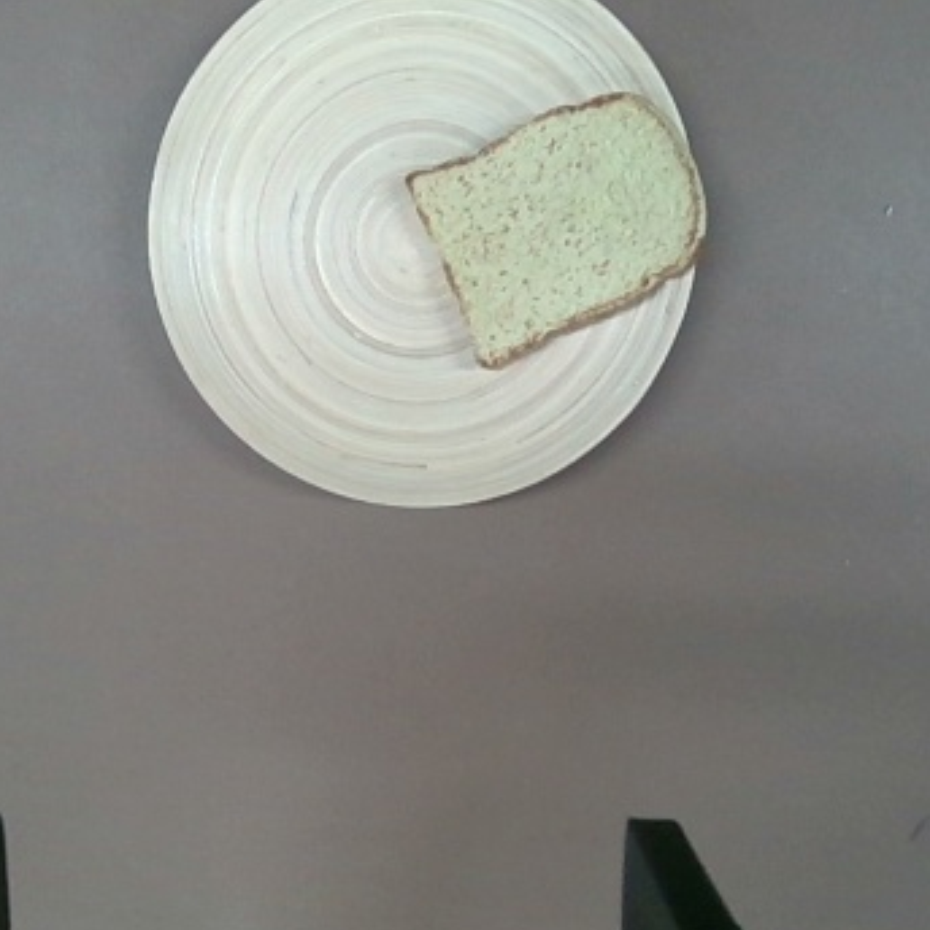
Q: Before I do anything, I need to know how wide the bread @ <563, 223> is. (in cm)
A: Around 14.0 centimeters across.
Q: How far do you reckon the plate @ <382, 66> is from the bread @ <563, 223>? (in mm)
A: That's roughly 135 millimeters.
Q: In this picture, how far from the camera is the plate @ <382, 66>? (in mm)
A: Its depth is about 581 millimeters.
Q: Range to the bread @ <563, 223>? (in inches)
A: Approximately 22.3 inches.
